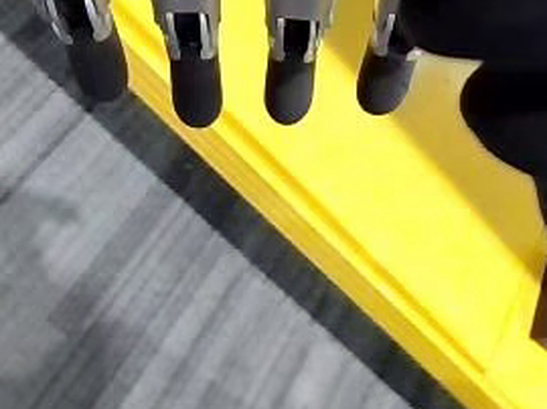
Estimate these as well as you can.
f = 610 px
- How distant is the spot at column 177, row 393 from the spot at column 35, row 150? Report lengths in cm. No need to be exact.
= 28
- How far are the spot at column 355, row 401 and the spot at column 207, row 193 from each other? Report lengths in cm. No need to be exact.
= 30
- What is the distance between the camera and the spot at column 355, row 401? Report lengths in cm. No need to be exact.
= 72
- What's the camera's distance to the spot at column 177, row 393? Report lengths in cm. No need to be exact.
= 62
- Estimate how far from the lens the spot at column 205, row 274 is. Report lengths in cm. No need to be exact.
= 66
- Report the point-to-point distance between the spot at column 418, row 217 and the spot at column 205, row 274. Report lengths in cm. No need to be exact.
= 25
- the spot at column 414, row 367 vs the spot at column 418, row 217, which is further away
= spot at column 414, row 367
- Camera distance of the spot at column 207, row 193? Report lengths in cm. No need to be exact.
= 68
